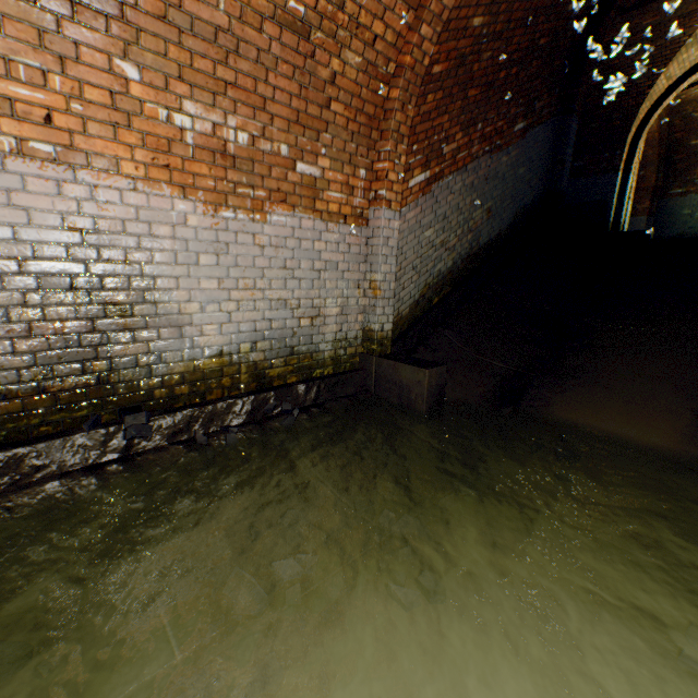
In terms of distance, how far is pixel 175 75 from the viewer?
231cm

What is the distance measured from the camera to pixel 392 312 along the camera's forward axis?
3.98 m

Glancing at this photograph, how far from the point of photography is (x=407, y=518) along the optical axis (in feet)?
8.27

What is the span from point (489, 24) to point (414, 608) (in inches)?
221

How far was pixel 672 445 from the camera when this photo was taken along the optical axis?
2.86 m

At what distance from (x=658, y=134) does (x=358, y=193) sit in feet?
46.3

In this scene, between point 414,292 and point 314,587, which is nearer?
point 314,587

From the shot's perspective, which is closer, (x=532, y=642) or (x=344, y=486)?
(x=532, y=642)

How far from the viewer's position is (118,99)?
7.07 ft

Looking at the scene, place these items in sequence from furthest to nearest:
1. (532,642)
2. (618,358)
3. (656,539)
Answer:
1. (618,358)
2. (656,539)
3. (532,642)

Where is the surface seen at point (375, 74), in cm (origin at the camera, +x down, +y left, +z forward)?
(-252, -25, 321)

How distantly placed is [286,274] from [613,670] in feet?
10.7

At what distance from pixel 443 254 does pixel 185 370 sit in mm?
3626

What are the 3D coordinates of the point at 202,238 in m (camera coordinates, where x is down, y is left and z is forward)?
(-0.84, 1.12, 2.66)

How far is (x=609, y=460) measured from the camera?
2920mm

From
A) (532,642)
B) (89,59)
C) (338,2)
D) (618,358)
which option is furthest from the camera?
(618,358)

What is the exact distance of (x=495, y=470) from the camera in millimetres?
3170

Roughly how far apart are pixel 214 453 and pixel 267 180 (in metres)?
2.24

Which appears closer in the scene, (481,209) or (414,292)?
(414,292)

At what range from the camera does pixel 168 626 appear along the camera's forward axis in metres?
1.64

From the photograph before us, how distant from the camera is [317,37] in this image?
2754 millimetres

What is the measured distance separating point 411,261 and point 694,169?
46.7 ft

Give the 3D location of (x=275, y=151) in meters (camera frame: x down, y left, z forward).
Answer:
(-1.64, 0.61, 2.89)
